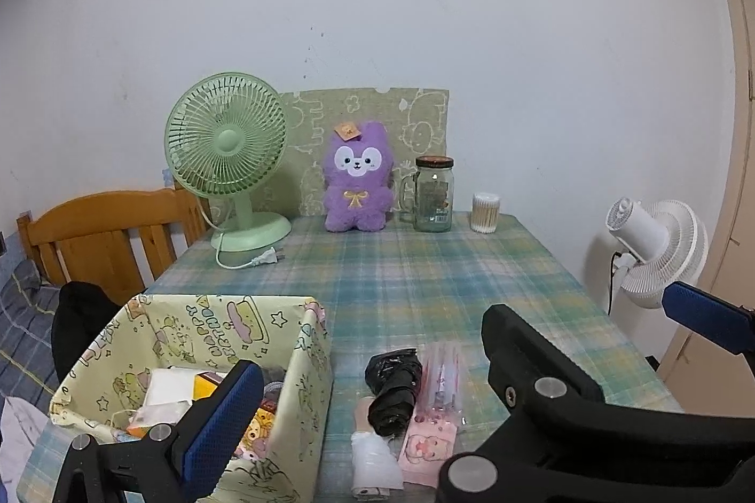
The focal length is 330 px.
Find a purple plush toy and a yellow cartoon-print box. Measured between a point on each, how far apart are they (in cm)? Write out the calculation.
Purple plush toy: pixel (356, 166), depth ≈ 59.7 cm
Yellow cartoon-print box: pixel (205, 333), depth ≈ 25.9 cm
Offset across the image ≈ 27.0 cm
Depth offset = 59.7 − 25.9 = 33.8 cm
Total distance = √(offset across the image² + depth offset²) = √(27.0² + 33.8²) = 43.3 cm
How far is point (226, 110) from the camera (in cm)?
42.1
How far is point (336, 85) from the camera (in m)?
0.594
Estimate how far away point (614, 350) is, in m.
0.323
